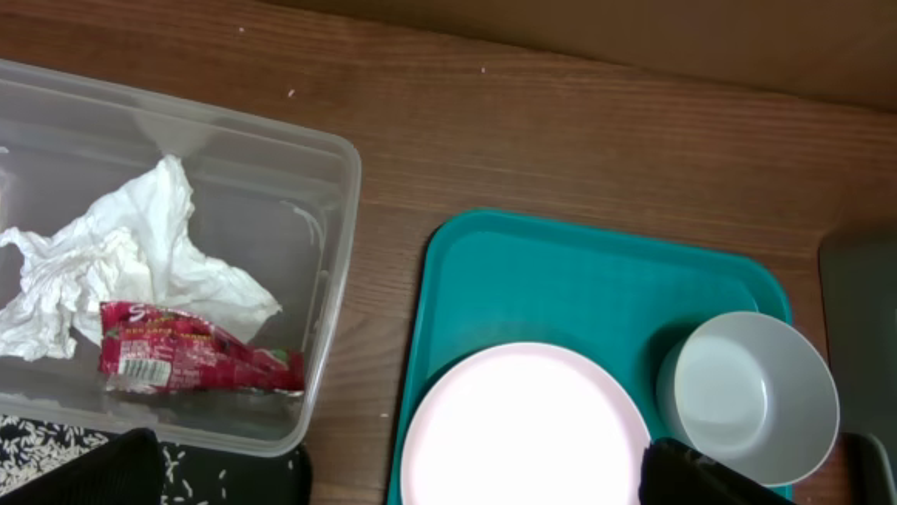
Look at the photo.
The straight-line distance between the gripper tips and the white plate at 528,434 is 30.4 cm.
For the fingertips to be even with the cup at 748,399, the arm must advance 24.2 cm.
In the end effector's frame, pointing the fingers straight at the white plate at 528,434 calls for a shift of 9.3 cm to the right and 19.5 cm down.
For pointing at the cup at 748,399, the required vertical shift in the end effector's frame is down.
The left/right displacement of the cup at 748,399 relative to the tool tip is 27.2 cm to the right.
